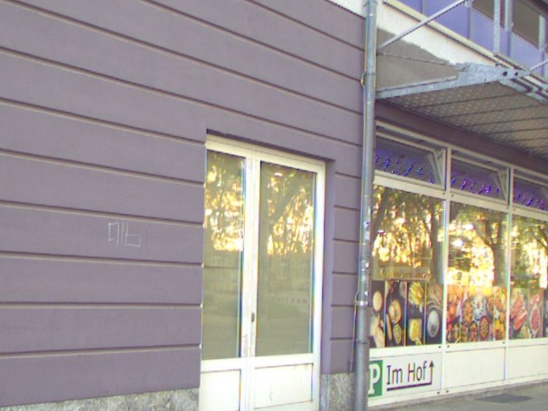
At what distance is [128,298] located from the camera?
19.2 feet

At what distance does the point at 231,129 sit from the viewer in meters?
6.97

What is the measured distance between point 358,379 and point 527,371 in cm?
487

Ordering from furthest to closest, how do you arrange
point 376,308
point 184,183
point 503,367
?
point 503,367 → point 376,308 → point 184,183

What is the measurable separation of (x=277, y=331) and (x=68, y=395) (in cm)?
270

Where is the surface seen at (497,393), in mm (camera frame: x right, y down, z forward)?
(2797, 2339, 11105)

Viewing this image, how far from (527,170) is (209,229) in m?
7.74

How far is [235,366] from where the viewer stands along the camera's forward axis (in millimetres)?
7021

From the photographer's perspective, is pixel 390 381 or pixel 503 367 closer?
pixel 390 381

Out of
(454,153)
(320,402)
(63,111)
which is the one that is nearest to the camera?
(63,111)

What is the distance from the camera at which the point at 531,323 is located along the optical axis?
12.7 metres

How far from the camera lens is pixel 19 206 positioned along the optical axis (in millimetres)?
5079

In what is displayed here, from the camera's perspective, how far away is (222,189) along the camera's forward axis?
7.07 metres

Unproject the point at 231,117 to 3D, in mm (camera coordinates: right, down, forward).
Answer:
(-371, -695, 6922)

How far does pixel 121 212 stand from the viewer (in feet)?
19.1

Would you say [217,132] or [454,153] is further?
[454,153]

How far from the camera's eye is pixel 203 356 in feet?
21.3

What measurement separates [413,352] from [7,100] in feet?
19.9

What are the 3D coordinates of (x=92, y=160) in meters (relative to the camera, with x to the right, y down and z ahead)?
(-1.26, -0.31, 5.62)

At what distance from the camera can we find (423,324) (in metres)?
9.87

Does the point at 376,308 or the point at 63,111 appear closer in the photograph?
the point at 63,111

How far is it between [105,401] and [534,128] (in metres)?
7.08

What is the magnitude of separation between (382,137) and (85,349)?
5623 mm
